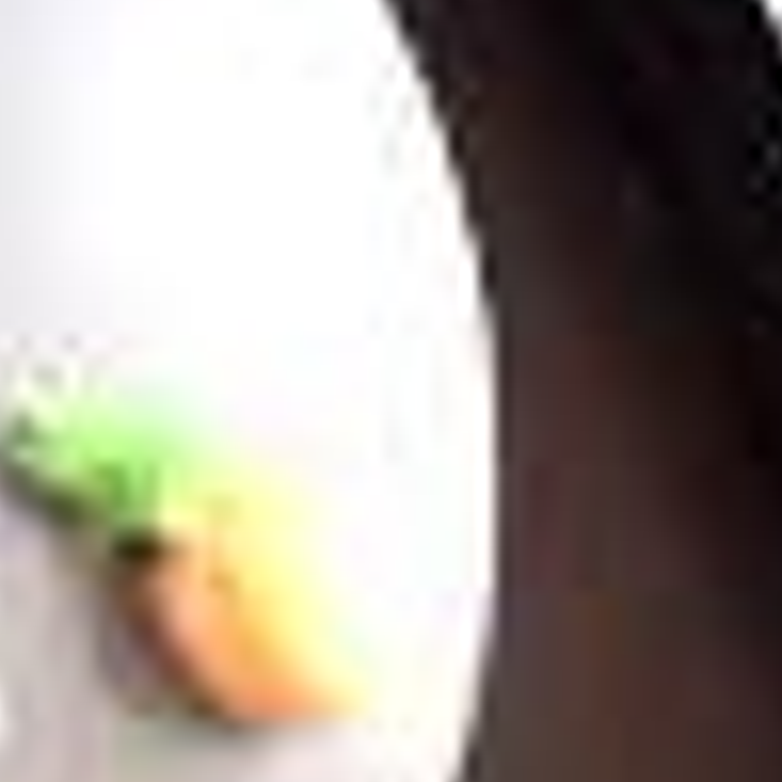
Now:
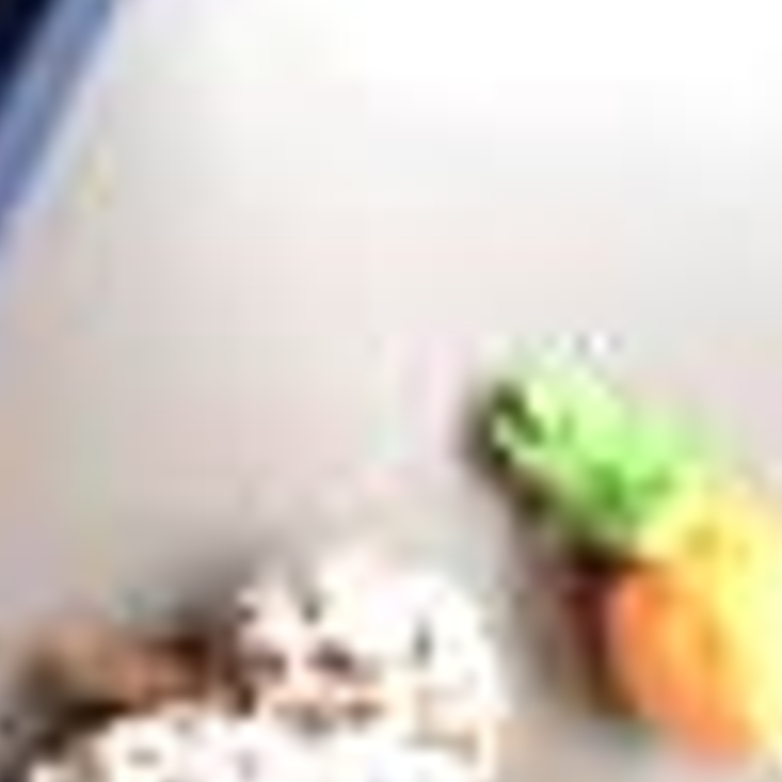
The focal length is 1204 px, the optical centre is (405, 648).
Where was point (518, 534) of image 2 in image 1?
[60, 545]
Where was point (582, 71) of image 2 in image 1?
[58, 135]
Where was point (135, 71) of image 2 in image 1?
out of view
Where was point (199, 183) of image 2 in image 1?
out of view
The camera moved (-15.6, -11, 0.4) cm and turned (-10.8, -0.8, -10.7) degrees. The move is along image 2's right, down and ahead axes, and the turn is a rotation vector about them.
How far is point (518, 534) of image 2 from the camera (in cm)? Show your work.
In image 1: (60, 545)
Lens distortion: too large to triangulate
Estimated depth ≈ 44.8 cm
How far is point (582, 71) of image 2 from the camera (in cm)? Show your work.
In image 1: (58, 135)
Lens distortion: too large to triangulate
Estimated depth ≈ 42.2 cm
